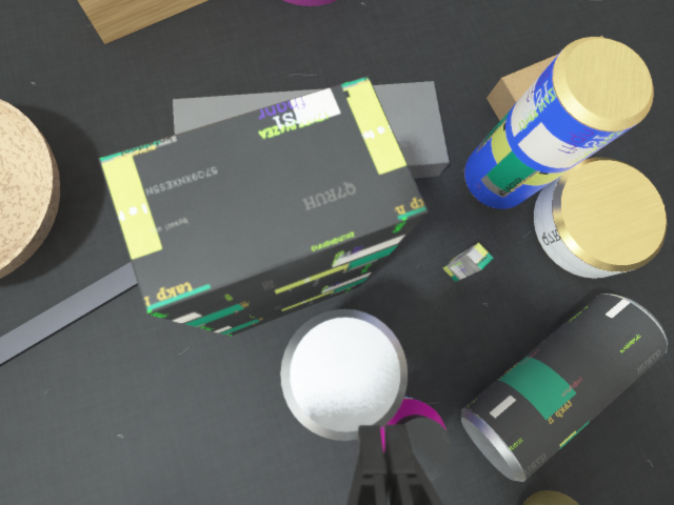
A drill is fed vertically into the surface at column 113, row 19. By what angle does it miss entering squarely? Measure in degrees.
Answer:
90
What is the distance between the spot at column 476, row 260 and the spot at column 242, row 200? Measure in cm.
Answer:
19
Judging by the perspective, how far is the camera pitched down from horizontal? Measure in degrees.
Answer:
77
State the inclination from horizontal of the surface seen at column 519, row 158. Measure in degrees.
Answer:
90
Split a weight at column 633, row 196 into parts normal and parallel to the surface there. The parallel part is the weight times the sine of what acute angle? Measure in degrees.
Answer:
0
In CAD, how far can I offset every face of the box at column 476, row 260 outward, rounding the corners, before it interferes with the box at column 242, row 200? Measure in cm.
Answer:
6
